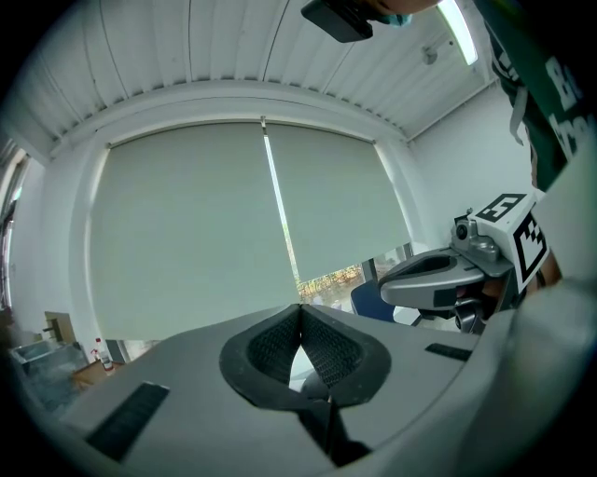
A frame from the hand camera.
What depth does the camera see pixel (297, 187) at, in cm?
about 135.8cm
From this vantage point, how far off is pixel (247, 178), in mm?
about 1203mm
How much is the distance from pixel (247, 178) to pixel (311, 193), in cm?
about 63.4cm
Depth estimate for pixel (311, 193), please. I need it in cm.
about 140.1cm
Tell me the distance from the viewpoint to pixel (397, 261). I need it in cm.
about 216.3cm
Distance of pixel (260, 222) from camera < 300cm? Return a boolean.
true
